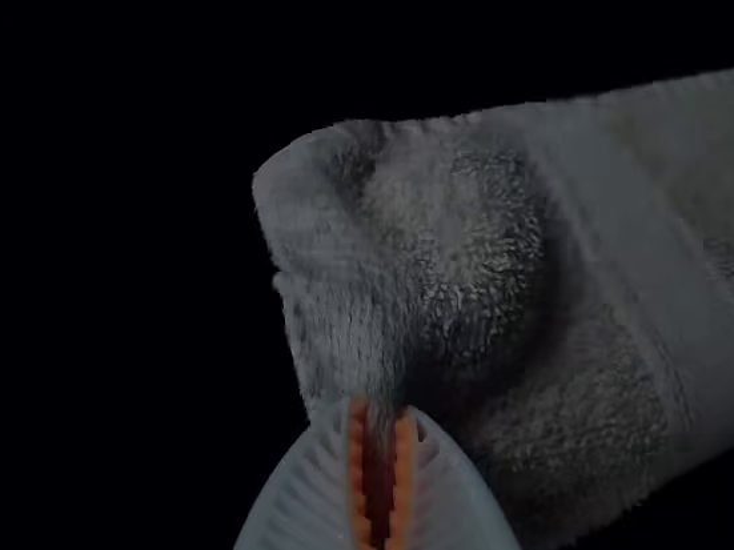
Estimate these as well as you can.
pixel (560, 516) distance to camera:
20.4 cm
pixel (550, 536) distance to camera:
20.4 cm
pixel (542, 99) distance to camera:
19.3 cm
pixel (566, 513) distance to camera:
20.4 cm
